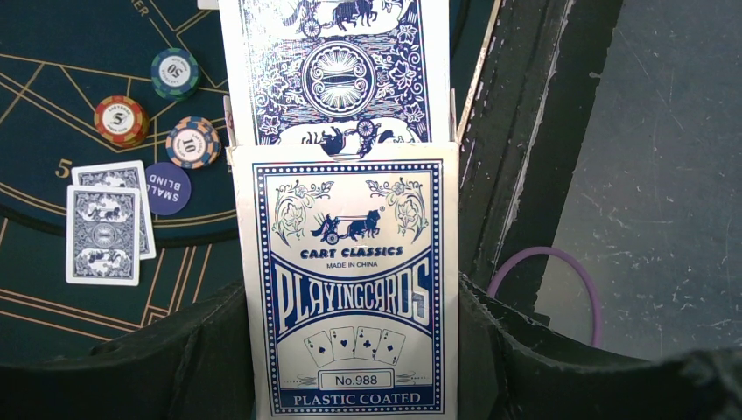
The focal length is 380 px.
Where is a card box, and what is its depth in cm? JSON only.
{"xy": [350, 290], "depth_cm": 11.0}
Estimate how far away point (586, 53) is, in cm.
35.8
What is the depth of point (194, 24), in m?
0.337
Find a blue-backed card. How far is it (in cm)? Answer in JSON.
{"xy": [337, 71], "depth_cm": 10.8}
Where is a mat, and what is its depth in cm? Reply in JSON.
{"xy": [53, 36], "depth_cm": 33.1}
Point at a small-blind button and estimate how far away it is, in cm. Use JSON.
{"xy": [169, 185], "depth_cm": 33.3}
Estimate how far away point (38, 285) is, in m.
0.334
